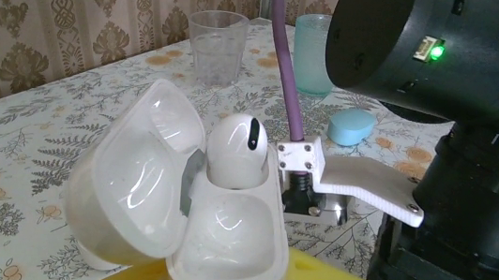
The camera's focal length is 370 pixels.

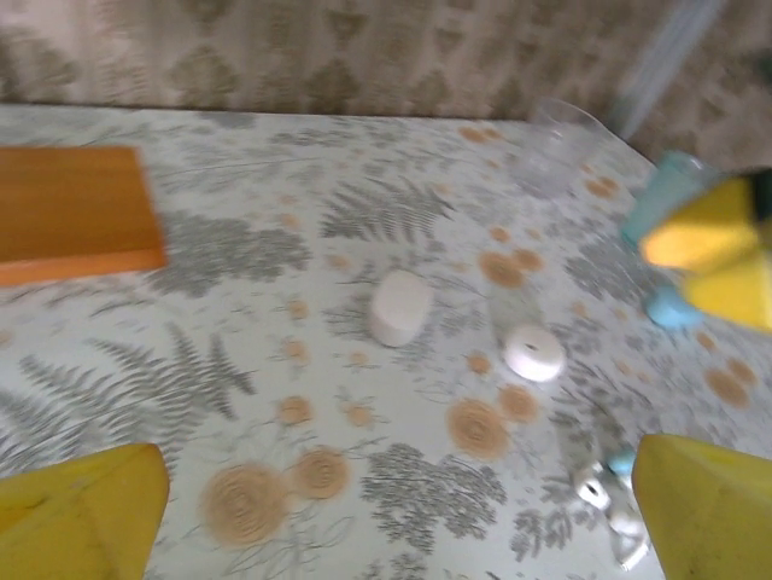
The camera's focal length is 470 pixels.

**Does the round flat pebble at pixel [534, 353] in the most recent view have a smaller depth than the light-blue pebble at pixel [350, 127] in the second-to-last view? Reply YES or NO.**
YES.

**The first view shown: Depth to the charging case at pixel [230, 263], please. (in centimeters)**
6.3

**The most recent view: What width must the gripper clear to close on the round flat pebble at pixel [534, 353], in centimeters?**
4.6

